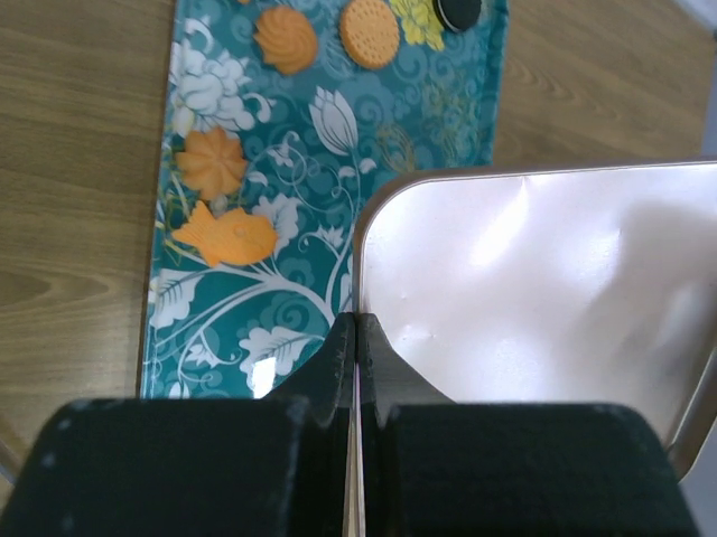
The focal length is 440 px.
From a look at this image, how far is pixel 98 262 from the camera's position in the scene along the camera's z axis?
0.246 meters

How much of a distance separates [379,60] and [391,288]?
22.9 cm

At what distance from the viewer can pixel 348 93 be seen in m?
0.316

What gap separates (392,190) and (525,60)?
37.5 cm

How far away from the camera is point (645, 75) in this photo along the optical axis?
55.5cm

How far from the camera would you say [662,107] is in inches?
23.18

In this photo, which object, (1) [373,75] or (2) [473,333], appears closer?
(2) [473,333]

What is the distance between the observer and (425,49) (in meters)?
0.350

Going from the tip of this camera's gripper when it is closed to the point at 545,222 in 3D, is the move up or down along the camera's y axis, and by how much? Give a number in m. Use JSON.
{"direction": "up", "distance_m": 0.035}

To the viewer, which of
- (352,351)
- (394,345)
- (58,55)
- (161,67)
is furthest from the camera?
(161,67)

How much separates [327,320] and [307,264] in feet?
0.151

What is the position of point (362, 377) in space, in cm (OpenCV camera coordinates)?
(0.0, 2.2, 9.2)

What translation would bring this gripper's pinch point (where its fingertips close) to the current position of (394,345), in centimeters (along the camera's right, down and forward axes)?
(1.4, 0.9, 0.9)

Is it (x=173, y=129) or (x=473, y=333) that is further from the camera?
(x=173, y=129)

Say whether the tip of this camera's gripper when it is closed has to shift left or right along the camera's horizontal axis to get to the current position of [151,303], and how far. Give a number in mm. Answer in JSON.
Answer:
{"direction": "left", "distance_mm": 119}

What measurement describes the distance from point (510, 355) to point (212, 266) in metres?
0.181

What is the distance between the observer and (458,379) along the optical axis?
173 mm

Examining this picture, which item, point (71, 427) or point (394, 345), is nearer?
point (71, 427)

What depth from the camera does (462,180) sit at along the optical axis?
13.7 centimetres

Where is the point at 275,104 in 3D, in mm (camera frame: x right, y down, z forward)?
(-58, -110, 287)

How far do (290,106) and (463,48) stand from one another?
17.5 centimetres

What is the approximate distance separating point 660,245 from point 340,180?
0.689 feet

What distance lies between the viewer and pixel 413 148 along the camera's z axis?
1.163 feet

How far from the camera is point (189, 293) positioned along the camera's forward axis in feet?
0.892

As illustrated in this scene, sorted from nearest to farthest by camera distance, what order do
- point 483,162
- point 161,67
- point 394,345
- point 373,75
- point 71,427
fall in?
point 71,427
point 394,345
point 161,67
point 373,75
point 483,162

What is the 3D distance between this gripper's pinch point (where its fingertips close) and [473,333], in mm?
47

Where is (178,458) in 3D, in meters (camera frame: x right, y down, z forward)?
(-0.013, 0.013, 0.031)
